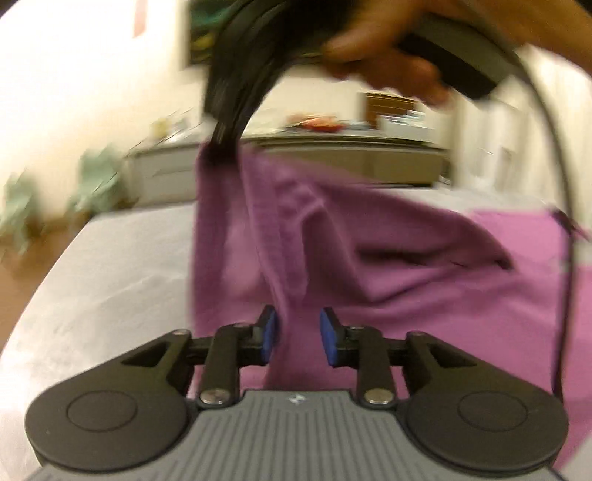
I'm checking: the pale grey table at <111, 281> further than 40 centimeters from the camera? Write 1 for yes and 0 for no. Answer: 0
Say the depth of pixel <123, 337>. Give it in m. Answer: 0.202 meters
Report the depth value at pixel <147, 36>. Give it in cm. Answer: 100.8 centimeters
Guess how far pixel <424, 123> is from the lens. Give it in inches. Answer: 52.4 inches
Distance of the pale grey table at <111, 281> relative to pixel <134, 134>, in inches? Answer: 57.1 inches
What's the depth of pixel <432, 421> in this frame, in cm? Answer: 5.0 centimeters
